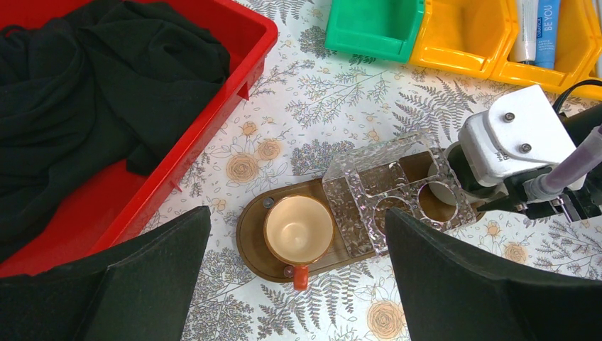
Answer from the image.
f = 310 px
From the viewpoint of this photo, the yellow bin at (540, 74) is 43.1 cm away.
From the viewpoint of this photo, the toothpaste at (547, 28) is 45.2 cm away.
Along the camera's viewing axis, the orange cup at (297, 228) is 28.0 cm out.
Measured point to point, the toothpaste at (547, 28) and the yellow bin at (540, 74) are 8.4 cm apart.
